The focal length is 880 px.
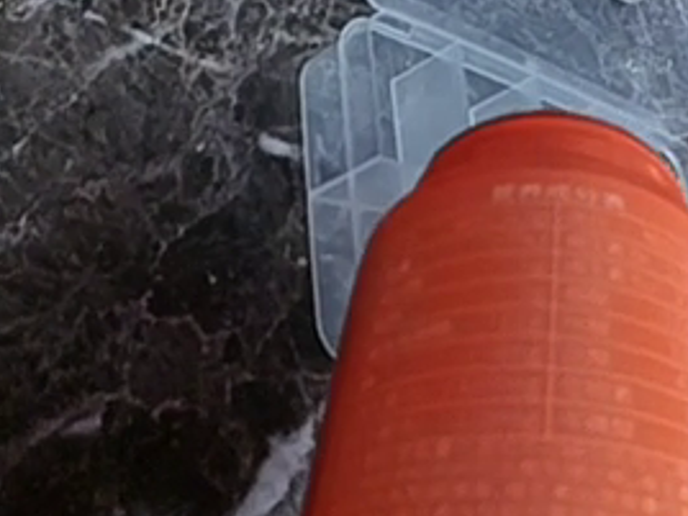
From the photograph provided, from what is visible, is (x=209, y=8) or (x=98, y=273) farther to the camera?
(x=209, y=8)

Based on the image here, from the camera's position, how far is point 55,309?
0.398 ft

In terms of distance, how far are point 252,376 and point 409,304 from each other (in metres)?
0.053

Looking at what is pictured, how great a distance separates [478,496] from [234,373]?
7.1 cm

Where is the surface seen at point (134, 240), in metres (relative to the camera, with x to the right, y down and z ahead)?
(-0.032, -0.002, 0.133)

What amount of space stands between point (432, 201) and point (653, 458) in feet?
0.139

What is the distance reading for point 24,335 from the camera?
0.117m

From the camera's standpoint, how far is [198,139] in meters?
0.147

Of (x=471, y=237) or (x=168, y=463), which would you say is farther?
(x=168, y=463)

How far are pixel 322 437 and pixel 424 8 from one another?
10.9cm

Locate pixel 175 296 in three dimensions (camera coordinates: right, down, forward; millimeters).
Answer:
(-26, 6, 135)

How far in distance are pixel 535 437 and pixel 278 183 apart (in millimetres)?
90

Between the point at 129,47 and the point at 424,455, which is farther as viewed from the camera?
the point at 129,47

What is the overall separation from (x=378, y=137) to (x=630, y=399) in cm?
8.5

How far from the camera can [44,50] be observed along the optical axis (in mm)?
130

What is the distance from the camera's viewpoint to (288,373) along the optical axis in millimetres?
145

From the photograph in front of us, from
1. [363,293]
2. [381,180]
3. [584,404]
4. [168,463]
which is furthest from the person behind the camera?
[381,180]

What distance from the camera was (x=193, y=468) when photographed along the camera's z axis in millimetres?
129

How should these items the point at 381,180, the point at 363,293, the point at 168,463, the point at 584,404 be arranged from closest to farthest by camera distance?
the point at 584,404 → the point at 363,293 → the point at 168,463 → the point at 381,180

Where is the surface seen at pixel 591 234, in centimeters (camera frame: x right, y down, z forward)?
(2.7, -0.2, 9.3)

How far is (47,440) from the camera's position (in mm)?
115

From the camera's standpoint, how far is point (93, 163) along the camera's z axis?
132mm

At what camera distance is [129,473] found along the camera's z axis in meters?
0.122
